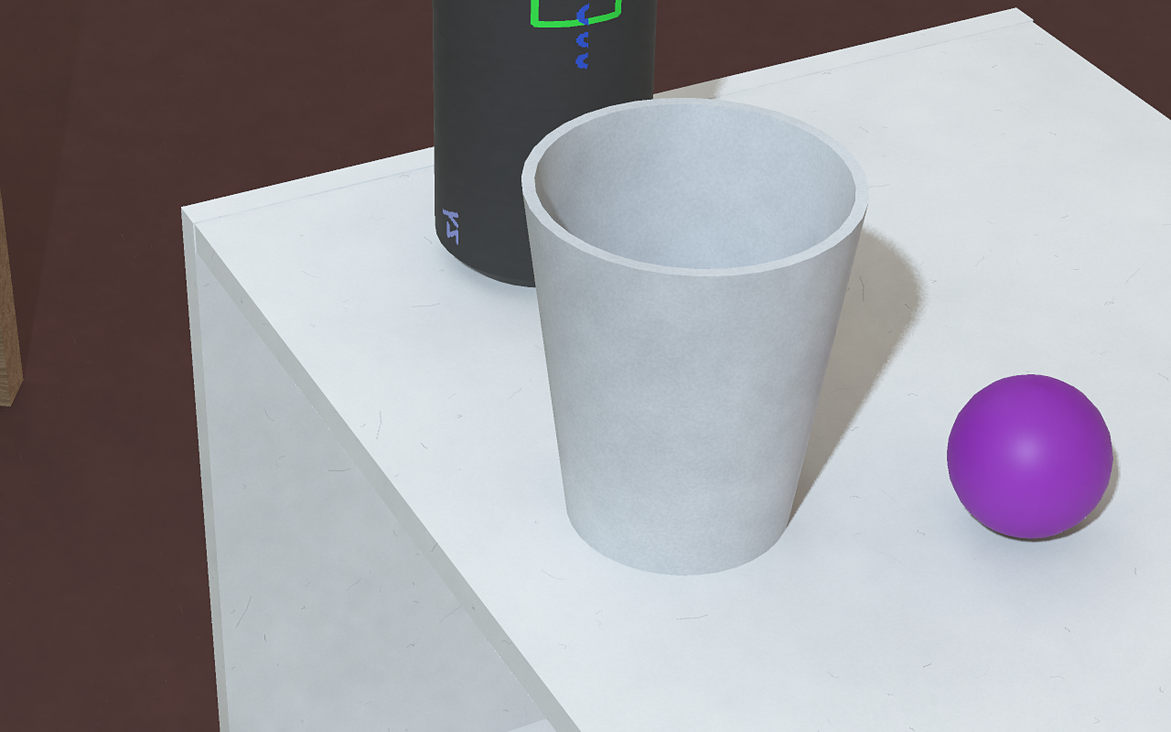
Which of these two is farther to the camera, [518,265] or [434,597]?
[434,597]

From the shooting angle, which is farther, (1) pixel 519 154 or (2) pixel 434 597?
(2) pixel 434 597

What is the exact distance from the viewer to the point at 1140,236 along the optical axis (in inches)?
30.14

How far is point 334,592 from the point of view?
86.0cm

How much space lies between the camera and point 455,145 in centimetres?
71.6

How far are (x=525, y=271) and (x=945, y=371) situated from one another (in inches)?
4.62

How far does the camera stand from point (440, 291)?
733 mm

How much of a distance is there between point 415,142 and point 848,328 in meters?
2.899

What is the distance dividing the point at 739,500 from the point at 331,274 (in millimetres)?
169

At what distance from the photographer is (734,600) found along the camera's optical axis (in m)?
0.626

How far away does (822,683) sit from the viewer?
60.3 centimetres

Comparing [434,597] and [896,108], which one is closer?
[896,108]

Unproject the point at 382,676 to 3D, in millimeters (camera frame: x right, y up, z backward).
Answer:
(-68, -105, -891)

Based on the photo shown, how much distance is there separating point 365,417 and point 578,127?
4.21 inches

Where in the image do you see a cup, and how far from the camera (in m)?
[688, 348], 0.585 m

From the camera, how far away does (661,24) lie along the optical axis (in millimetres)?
3892

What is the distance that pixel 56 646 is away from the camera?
2724mm

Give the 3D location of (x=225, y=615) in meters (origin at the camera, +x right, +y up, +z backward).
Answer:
(-0.115, -0.079, -0.843)
